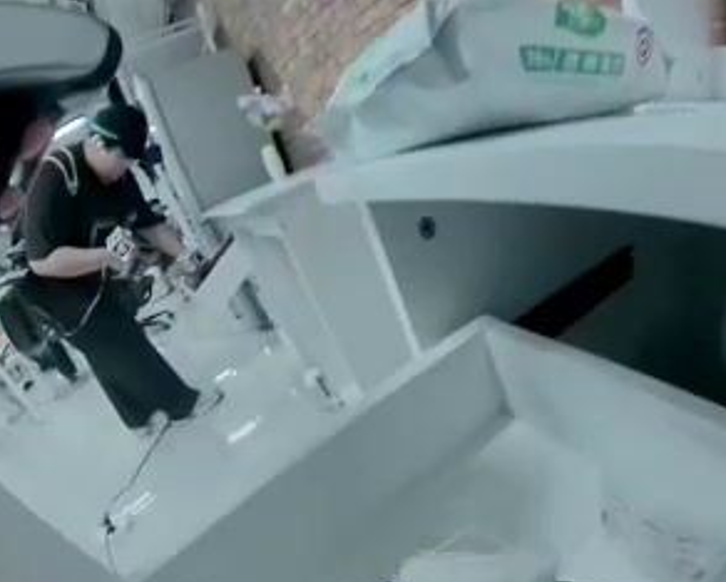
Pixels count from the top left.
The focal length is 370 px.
Straight-line distance, point x=394, y=249 to the open white drawer at x=336, y=466: 131 mm.
As the crow flies, point x=513, y=535 to point x=563, y=461 is 59 mm.
The depth of point x=421, y=324 is 247 mm.
The open white drawer at x=336, y=466 sits 203 mm from the camera.
